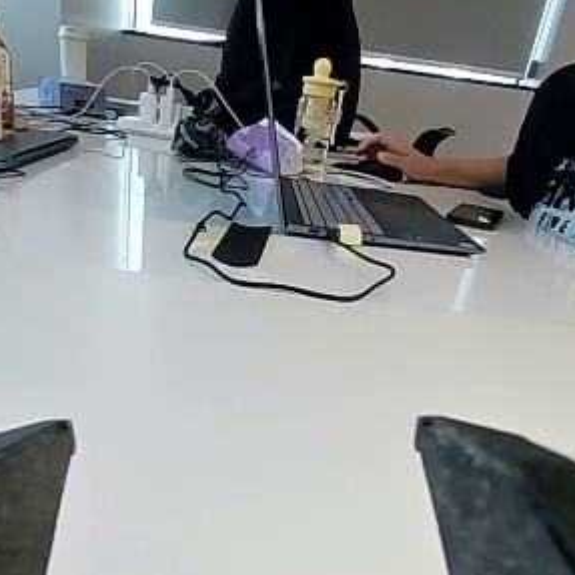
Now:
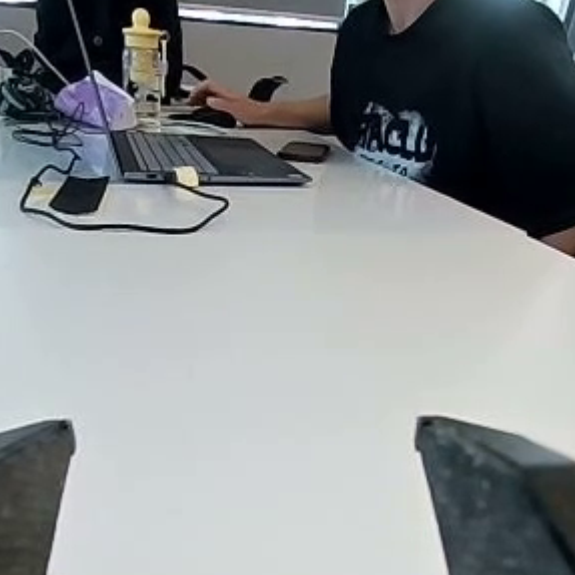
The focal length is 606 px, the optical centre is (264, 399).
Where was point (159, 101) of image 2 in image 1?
[326, 148]
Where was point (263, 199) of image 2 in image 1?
[427, 266]
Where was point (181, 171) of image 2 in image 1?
[345, 229]
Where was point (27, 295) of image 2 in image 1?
[179, 355]
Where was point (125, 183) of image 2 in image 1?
[287, 235]
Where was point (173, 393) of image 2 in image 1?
[321, 506]
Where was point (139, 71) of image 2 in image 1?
[312, 118]
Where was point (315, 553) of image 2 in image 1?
out of view
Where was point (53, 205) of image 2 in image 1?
[215, 254]
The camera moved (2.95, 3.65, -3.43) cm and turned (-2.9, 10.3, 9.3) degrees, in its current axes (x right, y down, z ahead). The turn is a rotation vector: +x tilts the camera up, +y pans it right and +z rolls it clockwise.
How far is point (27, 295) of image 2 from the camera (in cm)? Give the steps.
Same point in image 1: (179, 355)
Lens distortion: small
Without the rotation = (179, 355) rotated by (2.9, -10.3, -9.3) degrees = (55, 346)
Parallax in y = 346 - 295 = 51 px
Pixels from centre = 346 - 399 = -53 px
Depth = (focal length × move down - pixels from centre × move ahead) / parallax = (606 × 3.65 - (-53) × (-3.43)) / 51 = (2211.9 - 181.79) / 51 = 2030.11 / 51 = 39.8 cm
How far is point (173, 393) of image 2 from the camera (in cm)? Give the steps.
Same point in image 1: (321, 506)
Lens distortion: small
Without the rotation = (321, 506) rotated by (2.9, -10.3, -9.3) degrees = (226, 473)
Parallax in y = 473 - 393 = 80 px
Pixels from centre = 473 - 399 = 74 px
Depth = (focal length × move down - pixels from centre × move ahead) / parallax = (606 × 3.65 - 74 × (-3.43)) / 80 = (2211.9 - (-253.82)) / 80 = 2465.72 / 80 = 30.8 cm
